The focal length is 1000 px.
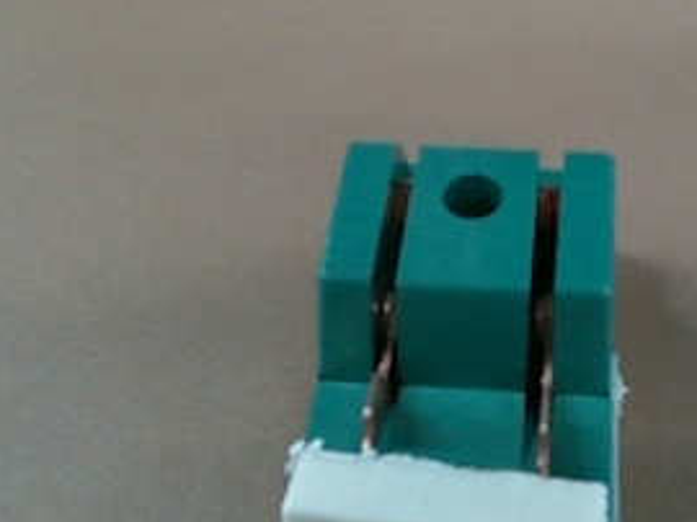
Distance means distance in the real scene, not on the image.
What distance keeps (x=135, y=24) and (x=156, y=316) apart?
92 millimetres

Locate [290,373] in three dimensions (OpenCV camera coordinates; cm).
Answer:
(-1.0, 2.1, 18.7)

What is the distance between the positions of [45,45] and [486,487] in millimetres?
187

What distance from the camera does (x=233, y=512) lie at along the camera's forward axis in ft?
0.561

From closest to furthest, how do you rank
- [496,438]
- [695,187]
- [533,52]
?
[496,438] → [695,187] → [533,52]

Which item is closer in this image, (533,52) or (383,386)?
(383,386)

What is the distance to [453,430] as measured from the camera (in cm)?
13.6

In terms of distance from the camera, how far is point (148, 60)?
249 millimetres

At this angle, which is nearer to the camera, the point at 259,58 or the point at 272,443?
the point at 272,443

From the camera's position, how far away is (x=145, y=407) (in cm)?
18.7

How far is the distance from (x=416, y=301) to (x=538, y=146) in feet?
0.301

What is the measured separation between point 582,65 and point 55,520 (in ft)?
0.481

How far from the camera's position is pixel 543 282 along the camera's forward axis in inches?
5.62

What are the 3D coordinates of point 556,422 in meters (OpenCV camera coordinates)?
(0.029, 0.022, 0.135)

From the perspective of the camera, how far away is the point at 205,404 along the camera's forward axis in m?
0.186

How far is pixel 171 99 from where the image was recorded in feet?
0.786

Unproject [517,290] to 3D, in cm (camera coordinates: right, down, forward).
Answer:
(2.3, 0.4, 13.1)

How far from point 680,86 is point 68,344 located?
0.464ft

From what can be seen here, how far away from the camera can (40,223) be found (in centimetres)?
22.0

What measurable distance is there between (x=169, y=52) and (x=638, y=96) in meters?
0.113

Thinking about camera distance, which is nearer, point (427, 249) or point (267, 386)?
point (427, 249)

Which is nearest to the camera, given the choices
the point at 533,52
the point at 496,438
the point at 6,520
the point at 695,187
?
the point at 496,438

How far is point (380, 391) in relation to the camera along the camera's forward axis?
0.458ft
